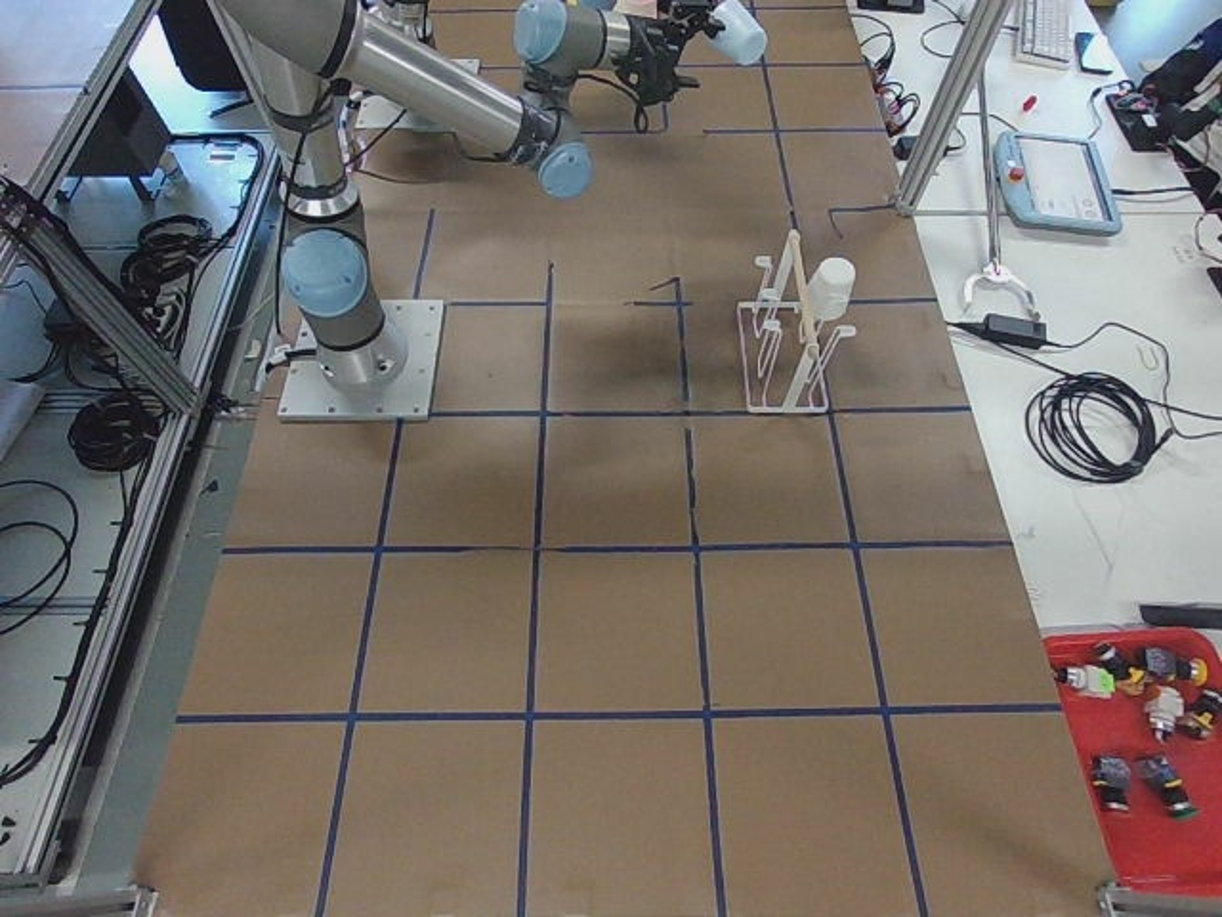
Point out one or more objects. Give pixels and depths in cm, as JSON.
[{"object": "white ikea cup", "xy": [831, 287], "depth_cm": 112.0}, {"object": "aluminium frame post", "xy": [978, 41], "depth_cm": 110.2}, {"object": "red parts bin", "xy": [1148, 847], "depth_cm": 92.1}, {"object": "coiled black cable", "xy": [1093, 426], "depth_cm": 124.3}, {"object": "black power adapter", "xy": [1007, 329], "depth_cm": 132.8}, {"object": "white wire cup rack", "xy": [785, 352], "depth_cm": 123.7}]
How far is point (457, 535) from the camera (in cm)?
107.7
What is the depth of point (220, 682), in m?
0.971
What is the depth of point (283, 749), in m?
0.929
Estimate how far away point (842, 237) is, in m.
1.379
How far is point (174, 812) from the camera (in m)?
0.889
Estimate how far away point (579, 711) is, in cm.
94.9
